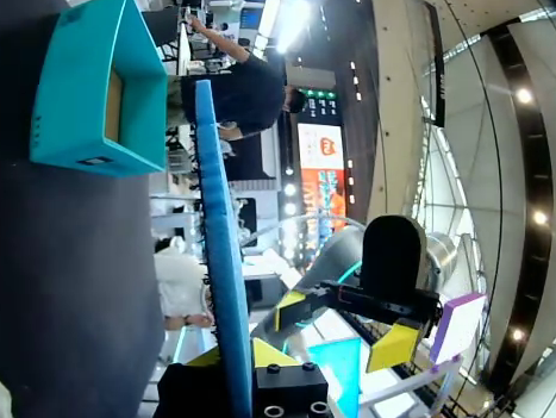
The nearer to the camera, of pixel (208, 52) and the insole at (220, 249), is the insole at (220, 249).
By my estimate, pixel (449, 135) is 413.0 cm from the camera.
The z-distance from the camera to pixel (343, 286) is 25.5 cm.
The distance between the lens and pixel (119, 356) is 44.3 cm.
Measured from the camera, pixel (392, 94) is 505.3 cm away.
The distance separating pixel (119, 356) and the insole at (220, 249) is roughly 62.5 cm.
The distance between the lens and pixel (349, 347) is 132.6 cm.
The z-distance from the camera to pixel (111, 334) is 43.5 cm.
